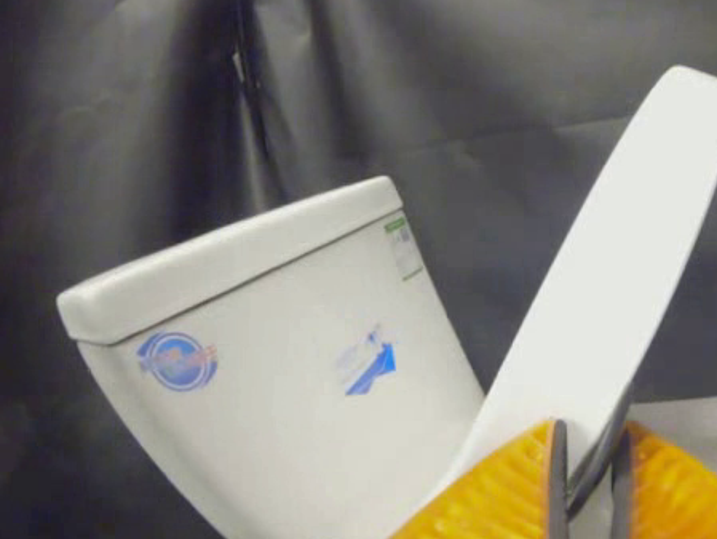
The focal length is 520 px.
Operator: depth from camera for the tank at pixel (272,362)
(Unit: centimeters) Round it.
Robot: 38
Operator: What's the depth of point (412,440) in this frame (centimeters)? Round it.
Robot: 46
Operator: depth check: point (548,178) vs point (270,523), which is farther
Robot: point (548,178)
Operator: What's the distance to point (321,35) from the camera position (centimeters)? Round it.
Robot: 80
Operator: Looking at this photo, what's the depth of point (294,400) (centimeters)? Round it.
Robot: 39
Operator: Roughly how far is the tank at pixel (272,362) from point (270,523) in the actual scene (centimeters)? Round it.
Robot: 14
